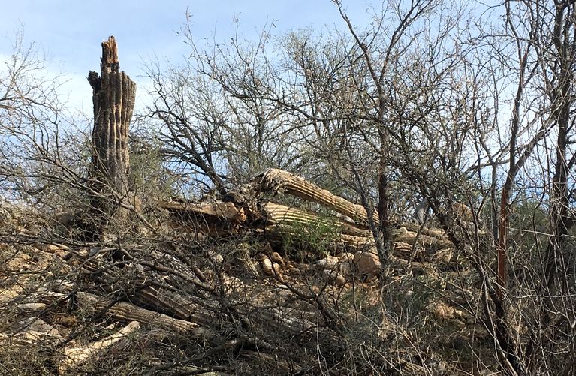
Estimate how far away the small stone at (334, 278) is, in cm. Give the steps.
Edges: (322, 275), (346, 281)
True size ≈ 24.3 cm
Apparent size = √((346 - 322)² + (281 - 275)²) = 25 px
Focal length ≈ 690 px
Distance = focal length · true size / apparent size = 690 · 24.3 / 25 = 670.7 cm
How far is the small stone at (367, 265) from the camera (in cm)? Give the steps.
Edges: (353, 263), (380, 263)
True size ≈ 29.6 cm
Apparent size = 380 - 353 = 27 px
Distance = focal length · true size / apparent size = 690 · 29.6 / 27 = 756.4 cm
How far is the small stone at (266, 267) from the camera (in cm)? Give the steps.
Edges: (265, 257), (269, 275)
True size ≈ 20.4 cm
Apparent size = √((269 - 265)² + (275 - 257)²) = 18 px
Distance = focal length · true size / apparent size = 690 · 20.4 / 18 = 782.0 cm
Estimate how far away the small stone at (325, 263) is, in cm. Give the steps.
Edges: (315, 261), (337, 264)
True size ≈ 23.4 cm
Apparent size = √((337 - 315)² + (264 - 261)²) = 22 px
Distance = focal length · true size / apparent size = 690 · 23.4 / 22 = 733.9 cm
